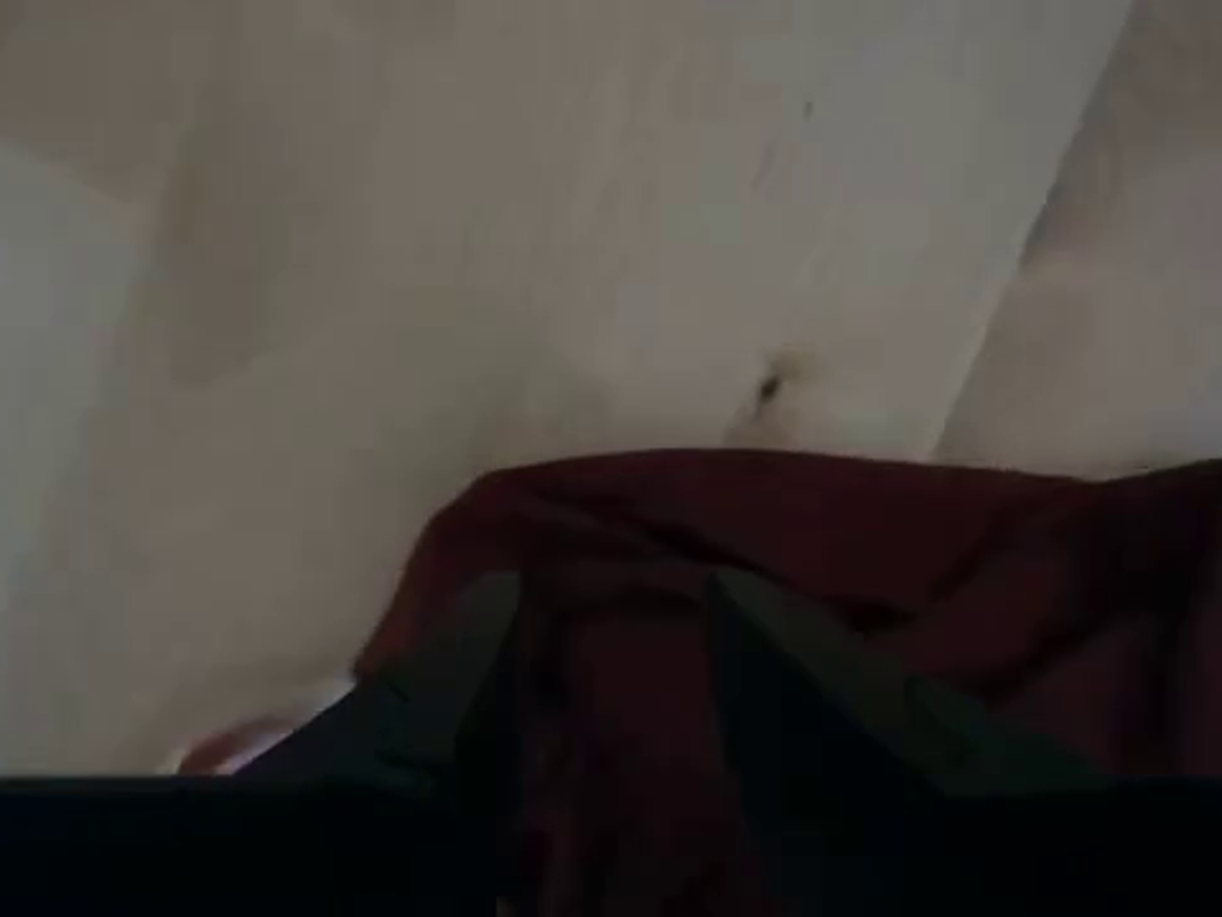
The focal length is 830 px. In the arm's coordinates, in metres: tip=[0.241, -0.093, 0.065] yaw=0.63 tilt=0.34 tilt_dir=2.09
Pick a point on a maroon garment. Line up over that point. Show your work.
Maroon garment: pixel (1129, 607)
Going straight down, the gripper lands at: (579, 551)
Offset right in the picture ≈ 0.116 m
Offset up in the picture ≈ -0.011 m
Picture right, in the arm's axes = (cos(yaw), sin(yaw)) = (cos(0.63), sin(0.63)) = (0.808, 0.589)
Picture up, in the arm's axes = (-sin(yaw), cos(yaw)) = (-0.589, 0.808)
Move = offset right × picture right + offset up × picture up = 0.116 × (0.808, 0.589) + (-0.011) × (-0.589, 0.808) = (0.100, 0.059) m
Goal = tip + move = (0.241, -0.093) + (0.100, 0.059) = (0.341, -0.034) m
Length of the move = √(0.100² + 0.059²) = 0.116 m
Lined up already (within 0.02 m)? 0.116 ≥ 0.02, so no
